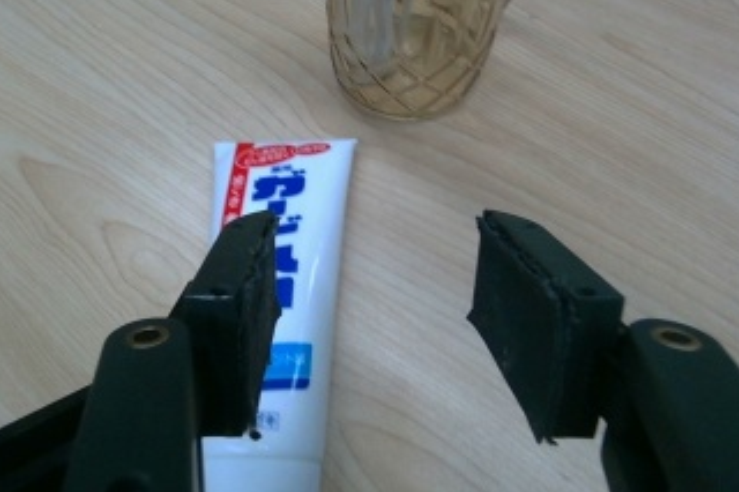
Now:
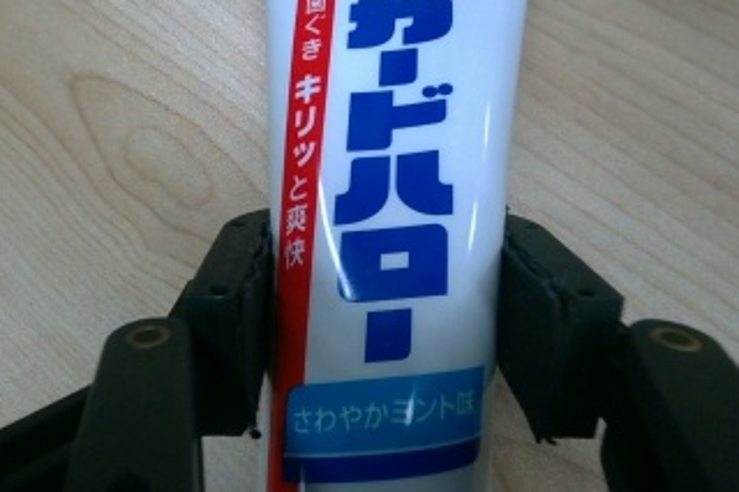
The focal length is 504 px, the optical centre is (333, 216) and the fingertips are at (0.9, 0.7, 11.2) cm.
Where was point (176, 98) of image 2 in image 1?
[163, 233]
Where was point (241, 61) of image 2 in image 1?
[201, 213]
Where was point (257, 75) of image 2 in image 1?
[209, 219]
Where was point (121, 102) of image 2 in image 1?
[131, 236]
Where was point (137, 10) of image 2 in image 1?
[145, 188]
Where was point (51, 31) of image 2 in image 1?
[95, 199]
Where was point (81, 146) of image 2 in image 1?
[105, 260]
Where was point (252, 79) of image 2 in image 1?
[206, 222]
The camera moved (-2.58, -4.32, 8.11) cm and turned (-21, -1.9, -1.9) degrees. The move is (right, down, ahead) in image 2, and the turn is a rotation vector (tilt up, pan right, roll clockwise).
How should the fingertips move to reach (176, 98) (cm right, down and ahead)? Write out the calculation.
In image 1: (163, 233)
Lens distortion: small
With the camera's turn undone = (163, 233) rotated by (21, 1.9, 1.9) degrees = (175, 37)
Disparity in y = 37 - 98 = -61 px
Pixels from centre = 37 - 216 = -179 px
Depth = (focal length * move down - pixels from centre * move ahead) / disparity = (504 * (-4.32) - (-179) * 8.11) / (-61) = (-2177.28 - (-1451.69)) / (-61) = -725.59 / (-61) = 11.9 cm
Right of the camera = (x - centre x) * depth / focal length = (176 - 333) * 11.9 / 504 = -3.7 cm
Down from the camera = (y - centre y) * depth / focal length = (98 - 216) * 11.9 / 504 = -2.8 cm
From the fingertips = (right, down, depth) - fingertips = (-3.7, -2.8, 11.9) - (0.9, 0.7, 11.2) = (-4.6, -3.5, 0.7) cm
Between the fingers? no
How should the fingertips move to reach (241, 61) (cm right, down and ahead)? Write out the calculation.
In image 1: (201, 213)
Lens distortion: small
With the camera's turn undone = (201, 213) rotated by (21, 1.9, 1.9) degrees = (213, 15)
Disparity in y = 15 - 61 = -46 px
Pixels from centre = 15 - 216 = -201 px
Depth = (focal length * move down - pixels from centre * move ahead) / disparity = (504 * (-4.32) - (-201) * 8.11) / (-46) = (-2177.28 - (-1630.11)) / (-46) = -547.17 / (-46) = 11.9 cm
Right of the camera = (x - centre x) * depth / focal length = (241 - 333) * 11.9 / 504 = -2.2 cm
Down from the camera = (y - centre y) * depth / focal length = (61 - 216) * 11.9 / 504 = -3.7 cm
From the fingertips = (right, down, depth) - fingertips = (-2.2, -3.7, 11.9) - (0.9, 0.7, 11.2) = (-3.1, -4.4, 0.7) cm
Between the fingers? no
